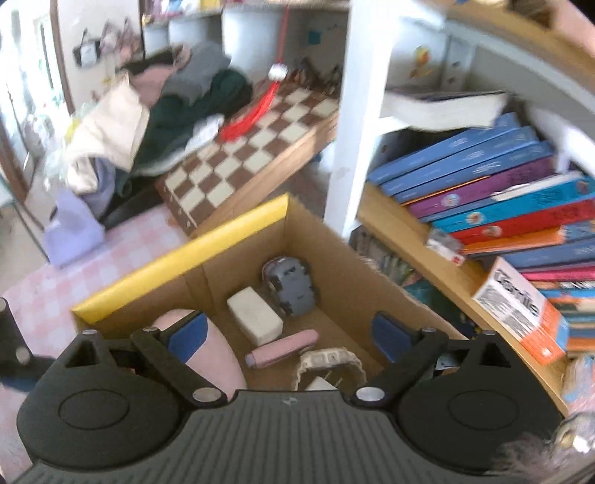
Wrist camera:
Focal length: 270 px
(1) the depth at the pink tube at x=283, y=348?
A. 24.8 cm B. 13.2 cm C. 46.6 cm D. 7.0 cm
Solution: A
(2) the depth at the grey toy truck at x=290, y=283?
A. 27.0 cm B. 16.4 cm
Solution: A
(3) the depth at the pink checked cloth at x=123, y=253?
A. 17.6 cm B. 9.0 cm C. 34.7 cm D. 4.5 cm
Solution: C
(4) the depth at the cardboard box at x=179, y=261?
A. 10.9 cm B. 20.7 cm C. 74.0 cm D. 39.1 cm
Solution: B
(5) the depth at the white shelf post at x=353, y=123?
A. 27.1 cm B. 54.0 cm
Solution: A
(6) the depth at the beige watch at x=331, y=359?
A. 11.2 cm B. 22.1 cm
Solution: B
